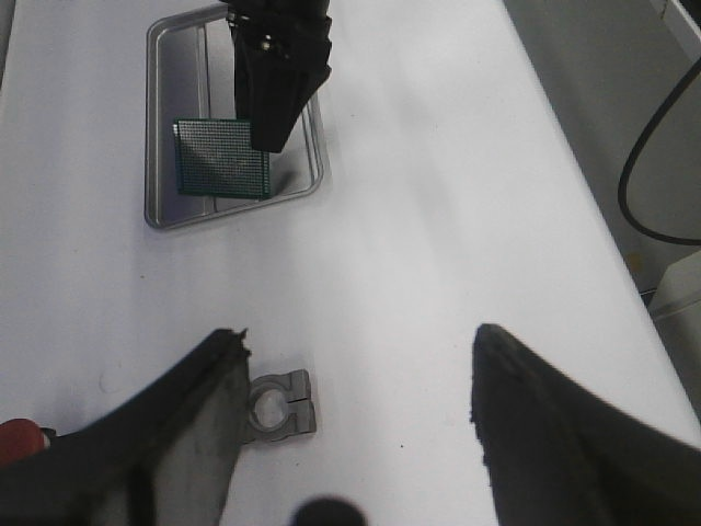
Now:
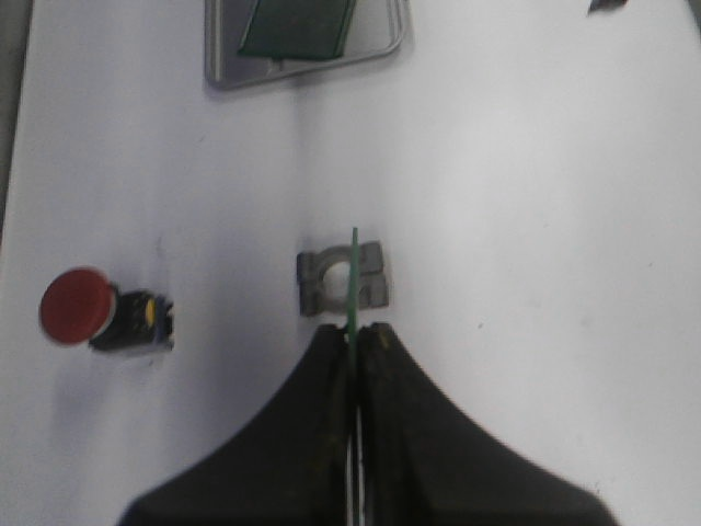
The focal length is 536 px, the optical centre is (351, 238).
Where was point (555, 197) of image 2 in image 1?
[459, 319]
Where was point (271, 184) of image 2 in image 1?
[206, 318]
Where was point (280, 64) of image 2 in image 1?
[214, 204]
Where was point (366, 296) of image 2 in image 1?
[294, 423]
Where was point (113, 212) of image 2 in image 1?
[57, 353]
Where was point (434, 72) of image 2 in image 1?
[350, 208]
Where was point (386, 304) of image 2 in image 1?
[313, 430]
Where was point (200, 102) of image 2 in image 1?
[142, 243]
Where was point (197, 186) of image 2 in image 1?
[137, 324]
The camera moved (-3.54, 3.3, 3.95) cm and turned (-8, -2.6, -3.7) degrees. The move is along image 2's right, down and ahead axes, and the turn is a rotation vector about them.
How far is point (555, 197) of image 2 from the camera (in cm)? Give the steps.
Same point in image 1: (459, 319)
Lens distortion: small
Corrected for the turn = (459, 319) rotated by (8, 2.6, 3.7) degrees = (480, 252)
Disparity in x = 480 − 555 = -75 px
Pixels from centre = 480 − 351 = 129 px
Depth = (focal length × move right − pixels from centre × move ahead) ÷ disparity = (536 × (-3.54) − 129 × 3.95) ÷ (-75) = (-1897.44 − 509.55) ÷ (-75) = -2406.99 ÷ (-75) = 32.1 cm
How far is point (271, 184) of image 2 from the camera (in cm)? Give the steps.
Same point in image 1: (206, 318)
Lens distortion: small
Corrected for the turn = (206, 318) rotated by (8, 2.6, 3.7) degrees = (231, 234)
Disparity in y = 234 − 184 = 50 px
Pixels from centre = 234 − 238 = -4 px
Depth = (focal length × move down − pixels from centre × move ahead) ÷ disparity = (536 × 3.3 − (-4) × 3.95) ÷ 50 = (1768.8 − (-15.8)) ÷ 50 = 1784.6 ÷ 50 = 35.7 cm
